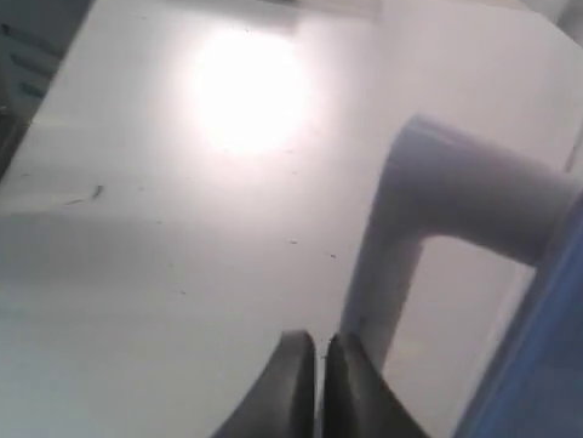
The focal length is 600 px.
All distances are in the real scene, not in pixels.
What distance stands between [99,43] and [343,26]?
1.171ft

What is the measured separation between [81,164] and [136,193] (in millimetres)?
58

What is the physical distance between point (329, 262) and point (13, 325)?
205mm

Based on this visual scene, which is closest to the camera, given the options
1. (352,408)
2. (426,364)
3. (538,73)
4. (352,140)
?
(352,408)

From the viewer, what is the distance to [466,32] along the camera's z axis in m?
0.932

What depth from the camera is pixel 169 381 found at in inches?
13.13

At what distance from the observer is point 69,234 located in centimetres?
42.3

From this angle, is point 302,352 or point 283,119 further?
point 283,119

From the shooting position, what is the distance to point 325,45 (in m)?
0.806

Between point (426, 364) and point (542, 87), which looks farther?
point (542, 87)

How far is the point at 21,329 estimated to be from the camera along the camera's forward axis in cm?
34.9

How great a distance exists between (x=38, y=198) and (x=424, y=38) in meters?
0.632

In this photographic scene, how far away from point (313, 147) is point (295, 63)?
20.8 cm

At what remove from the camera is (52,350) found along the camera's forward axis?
1.119ft

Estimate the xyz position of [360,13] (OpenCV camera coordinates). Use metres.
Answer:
(0.108, -0.321, 0.936)

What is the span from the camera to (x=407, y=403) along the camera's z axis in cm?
34.4

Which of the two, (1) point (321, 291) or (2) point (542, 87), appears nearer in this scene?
(1) point (321, 291)

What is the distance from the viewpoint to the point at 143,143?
53.6 cm

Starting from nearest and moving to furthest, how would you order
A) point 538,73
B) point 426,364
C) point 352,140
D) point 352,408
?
point 352,408 → point 426,364 → point 352,140 → point 538,73

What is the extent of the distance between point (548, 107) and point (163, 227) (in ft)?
1.723

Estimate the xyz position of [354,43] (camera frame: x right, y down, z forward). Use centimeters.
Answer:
(8.8, -24.4, 82.9)

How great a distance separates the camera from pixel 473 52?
0.858m

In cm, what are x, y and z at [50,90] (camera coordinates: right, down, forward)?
(-23.0, -12.3, 58.9)
